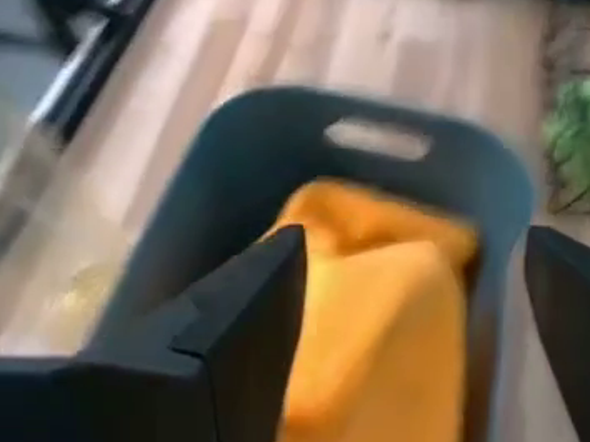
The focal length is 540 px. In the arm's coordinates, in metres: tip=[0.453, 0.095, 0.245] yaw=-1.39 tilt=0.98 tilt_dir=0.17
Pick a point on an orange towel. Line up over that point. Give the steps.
Orange towel: pixel (375, 379)
Spot straight below the gripper: (394, 425)
Error right in the image ≈ -0.009 m
Error up in the image ≈ 0.018 m
Image right, in the arm's axes = (cos(yaw), sin(yaw)) = (cos(-1.39), sin(-1.39)) = (0.180, -0.984)
Image up, in the arm's axes = (-sin(yaw), cos(yaw)) = (0.984, 0.180)
Move = error right × image right + error up × image up = -0.009 × (0.180, -0.984) + 0.018 × (0.984, 0.180) = (0.016, 0.012) m
Target = tip + move = (0.453, 0.095) + (0.016, 0.012) = (0.469, 0.107) m
Distance to move = √(0.016² + 0.012²) = 0.02000 m
Lined up before the move (within 0.02 m)? 0.02000 ≥ 0.02, so no
